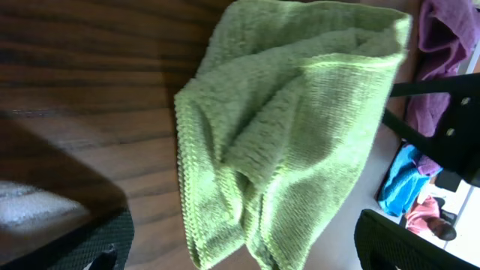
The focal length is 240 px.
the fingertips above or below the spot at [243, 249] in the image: above
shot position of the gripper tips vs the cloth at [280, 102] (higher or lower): lower
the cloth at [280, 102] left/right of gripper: right
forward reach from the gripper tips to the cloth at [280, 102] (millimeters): 25
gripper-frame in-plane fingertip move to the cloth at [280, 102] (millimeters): right 17; up 40
